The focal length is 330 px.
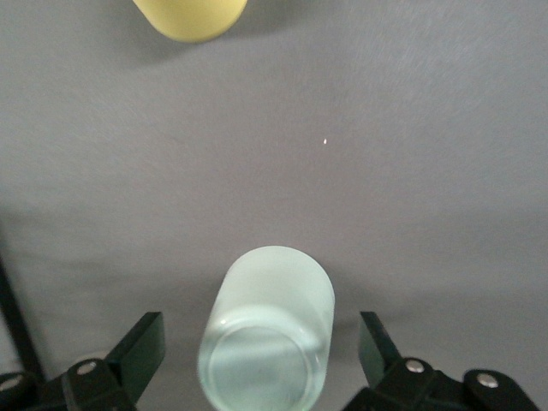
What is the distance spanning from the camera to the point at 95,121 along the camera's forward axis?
223 mm

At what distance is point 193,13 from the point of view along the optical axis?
7.31 inches

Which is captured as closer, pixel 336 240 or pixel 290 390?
pixel 290 390

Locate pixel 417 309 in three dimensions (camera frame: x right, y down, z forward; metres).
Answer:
(0.095, 0.069, 0.221)

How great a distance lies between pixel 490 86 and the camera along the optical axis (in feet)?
0.671

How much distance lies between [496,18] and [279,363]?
23.2 cm

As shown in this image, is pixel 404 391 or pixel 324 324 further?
pixel 324 324

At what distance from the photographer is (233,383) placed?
0.451ft

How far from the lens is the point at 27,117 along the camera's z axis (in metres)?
0.226

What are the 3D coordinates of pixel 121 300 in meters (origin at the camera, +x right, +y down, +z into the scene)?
(-0.110, 0.066, 0.234)

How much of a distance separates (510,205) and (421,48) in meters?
0.115

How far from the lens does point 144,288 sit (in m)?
0.233

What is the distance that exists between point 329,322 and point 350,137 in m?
0.116

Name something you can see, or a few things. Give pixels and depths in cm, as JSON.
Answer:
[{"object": "yellow cup", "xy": [190, 15], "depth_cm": 18.8}, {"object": "mint cup", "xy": [267, 330], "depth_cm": 13.3}]

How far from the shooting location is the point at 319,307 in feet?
0.500

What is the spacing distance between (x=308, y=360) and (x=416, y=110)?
0.163 meters

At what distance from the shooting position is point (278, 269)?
18.6 cm
